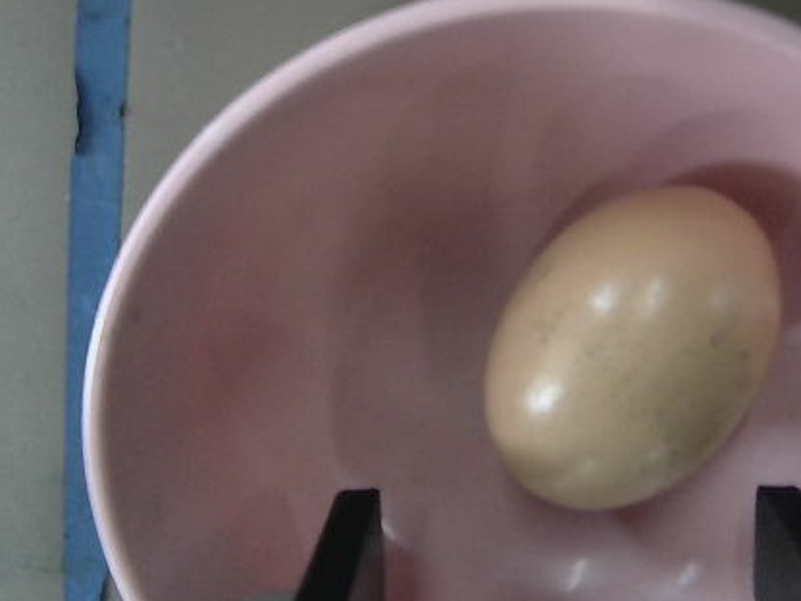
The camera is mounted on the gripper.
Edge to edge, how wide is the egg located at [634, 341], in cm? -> 4.1
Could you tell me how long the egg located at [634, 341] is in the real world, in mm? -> 58
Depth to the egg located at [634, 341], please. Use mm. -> 134
